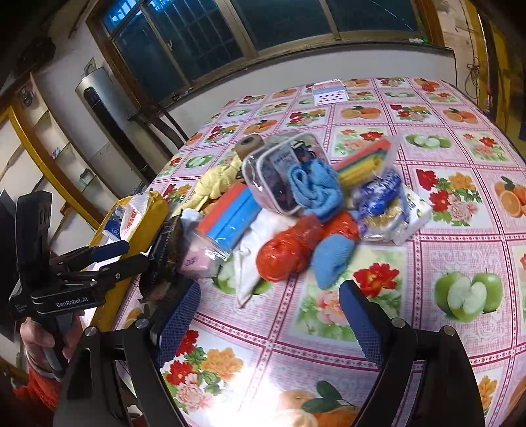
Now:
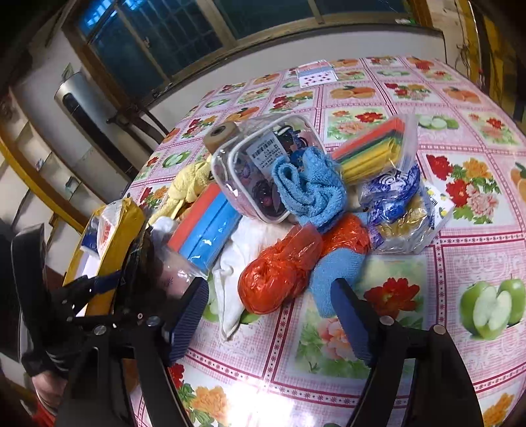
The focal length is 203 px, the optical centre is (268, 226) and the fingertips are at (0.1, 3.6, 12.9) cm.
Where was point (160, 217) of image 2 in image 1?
[186, 209]
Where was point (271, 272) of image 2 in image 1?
[283, 247]
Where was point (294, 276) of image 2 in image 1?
[299, 251]
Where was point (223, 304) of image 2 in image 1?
[240, 279]
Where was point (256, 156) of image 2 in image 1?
[277, 163]
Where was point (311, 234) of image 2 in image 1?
[313, 221]
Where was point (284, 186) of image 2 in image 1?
[296, 185]
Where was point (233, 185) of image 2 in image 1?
[259, 182]
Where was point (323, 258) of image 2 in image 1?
[322, 241]
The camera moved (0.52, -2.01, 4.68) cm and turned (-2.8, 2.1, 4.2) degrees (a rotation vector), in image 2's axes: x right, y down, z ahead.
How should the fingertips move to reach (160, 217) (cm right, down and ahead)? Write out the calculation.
Match in image 1: (186, 209)
Lens distortion: too large to triangulate
Depth ≈ 25.1 cm
Right of the camera ≈ -14.9 cm
Down from the camera ≈ -1.2 cm
From the fingertips = (right, down, depth) - fingertips = (-14.9, -1.2, 25.1) - (0.1, 3.6, 12.9) = (-15.0, -4.8, 12.2) cm
Between the fingers? no
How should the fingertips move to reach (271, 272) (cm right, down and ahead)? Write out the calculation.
Match in image 1: (283, 247)
Lens distortion: small
Without the rotation = (283, 247) rotated by (2.8, -2.1, -4.2) degrees = (277, 236)
Disparity in y = 236 - 272 = -36 px
Pixels from centre = 236 - 226 = 10 px
Depth = (focal length * move down - pixels from centre * move ahead) / disparity = (203 * (-2.01) - 10 * 4.68) / (-36) = (-408.03 - 46.8) / (-36) = -454.83 / (-36) = 12.6 cm
Right of the camera = (x - centre x) * depth / focal length = (271 - 268) * 12.6 / 203 = 0.2 cm
Down from the camera = (y - centre y) * depth / focal length = (272 - 226) * 12.6 / 203 = 2.9 cm
From the fingertips = (right, down, depth) - fingertips = (0.2, 2.9, 12.6) - (0.1, 3.6, 12.9) = (0.1, -0.7, -0.3) cm
Between the fingers? yes
